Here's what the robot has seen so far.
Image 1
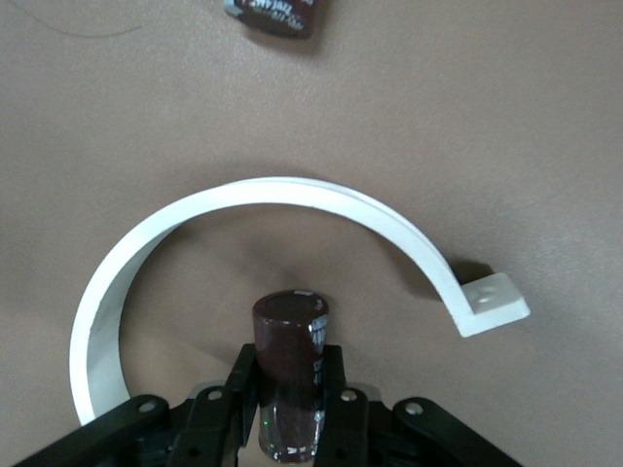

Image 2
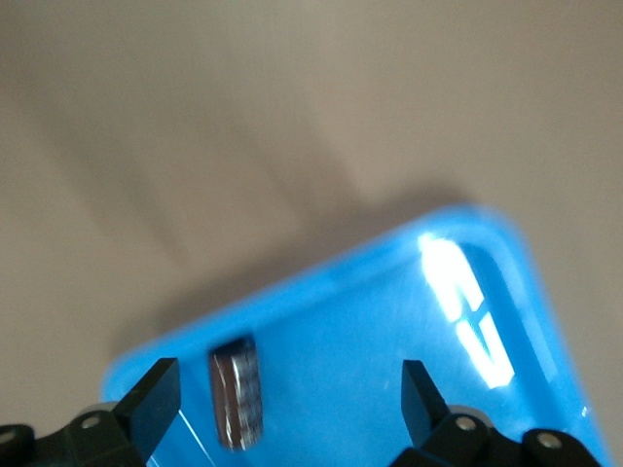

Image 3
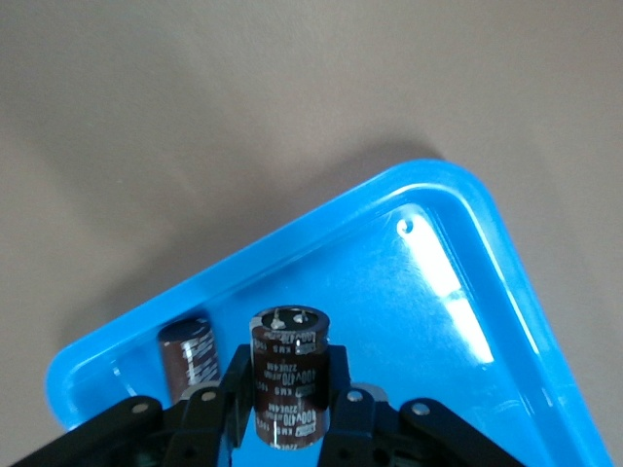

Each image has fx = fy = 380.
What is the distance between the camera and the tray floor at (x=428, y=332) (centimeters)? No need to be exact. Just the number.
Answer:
22
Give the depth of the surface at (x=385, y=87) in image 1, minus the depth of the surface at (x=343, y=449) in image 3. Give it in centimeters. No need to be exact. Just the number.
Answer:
5
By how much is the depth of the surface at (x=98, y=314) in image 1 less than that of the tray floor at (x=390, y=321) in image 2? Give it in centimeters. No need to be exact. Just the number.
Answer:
9
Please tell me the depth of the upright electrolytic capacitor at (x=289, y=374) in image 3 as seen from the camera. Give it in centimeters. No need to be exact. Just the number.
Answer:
13
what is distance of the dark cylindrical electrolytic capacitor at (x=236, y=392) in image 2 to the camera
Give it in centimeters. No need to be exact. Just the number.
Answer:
23
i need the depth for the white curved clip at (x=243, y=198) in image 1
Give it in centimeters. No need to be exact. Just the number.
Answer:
13
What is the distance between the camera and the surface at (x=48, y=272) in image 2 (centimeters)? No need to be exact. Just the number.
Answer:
25
